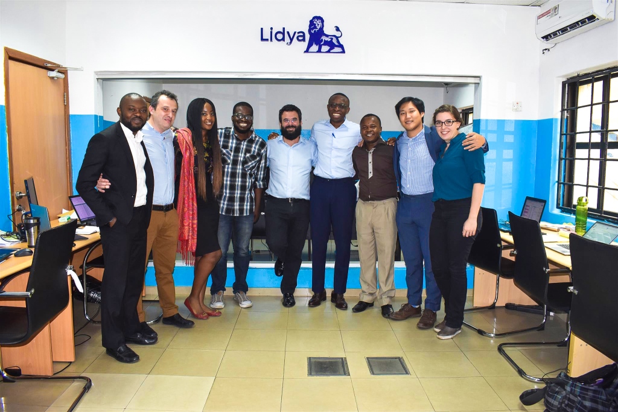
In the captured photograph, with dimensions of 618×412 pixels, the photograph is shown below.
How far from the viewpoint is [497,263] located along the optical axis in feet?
11.6

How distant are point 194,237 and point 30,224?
3.55 ft

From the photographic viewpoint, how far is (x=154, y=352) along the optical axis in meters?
3.10

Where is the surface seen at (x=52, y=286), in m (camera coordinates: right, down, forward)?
(-1.37, 0.43, 2.41)

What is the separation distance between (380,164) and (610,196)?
2.04m

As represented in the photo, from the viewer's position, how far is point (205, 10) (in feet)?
13.8

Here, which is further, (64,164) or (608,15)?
(64,164)

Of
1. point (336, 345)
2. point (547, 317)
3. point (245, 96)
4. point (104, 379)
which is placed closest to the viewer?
point (104, 379)

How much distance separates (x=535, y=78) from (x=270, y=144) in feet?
8.93

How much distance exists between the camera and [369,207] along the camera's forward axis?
3758 mm

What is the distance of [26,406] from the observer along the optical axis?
2420mm

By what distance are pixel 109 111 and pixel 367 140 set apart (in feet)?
10.2

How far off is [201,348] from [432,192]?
2070 millimetres

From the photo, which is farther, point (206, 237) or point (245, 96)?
point (245, 96)

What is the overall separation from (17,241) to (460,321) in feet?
10.7

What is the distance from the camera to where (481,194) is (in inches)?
119

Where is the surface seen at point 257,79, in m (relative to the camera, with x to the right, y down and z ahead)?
(-0.50, -1.23, 4.37)

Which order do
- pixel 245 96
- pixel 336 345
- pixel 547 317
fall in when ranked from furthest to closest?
pixel 245 96
pixel 547 317
pixel 336 345

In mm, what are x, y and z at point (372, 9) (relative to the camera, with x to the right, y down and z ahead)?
(603, -1858, 4266)

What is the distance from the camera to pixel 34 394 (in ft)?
8.34

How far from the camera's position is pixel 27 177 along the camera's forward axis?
373 centimetres

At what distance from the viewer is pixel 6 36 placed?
345 cm
